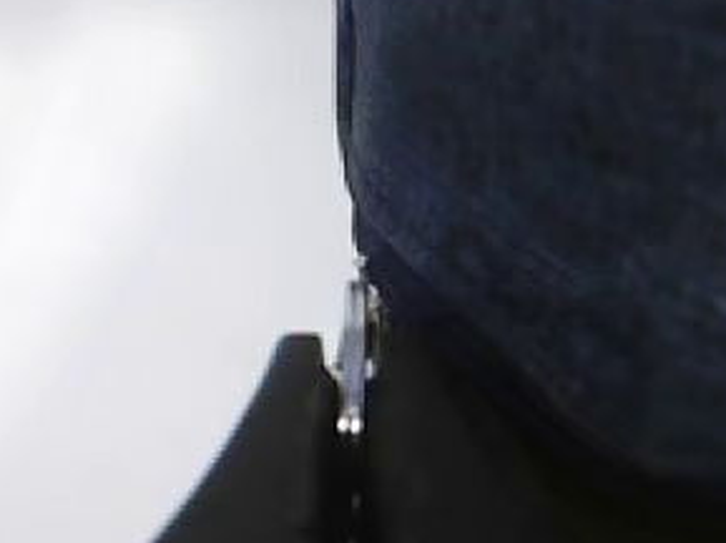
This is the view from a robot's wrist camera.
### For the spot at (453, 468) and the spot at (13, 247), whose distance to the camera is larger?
the spot at (13, 247)

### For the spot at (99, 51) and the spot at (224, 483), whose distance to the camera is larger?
the spot at (99, 51)

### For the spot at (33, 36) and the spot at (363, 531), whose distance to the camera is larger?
the spot at (33, 36)

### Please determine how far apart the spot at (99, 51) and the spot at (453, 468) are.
approximately 0.217 m

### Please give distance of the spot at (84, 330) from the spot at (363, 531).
approximately 0.210 m

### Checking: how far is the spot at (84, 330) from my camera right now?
approximately 0.300 m

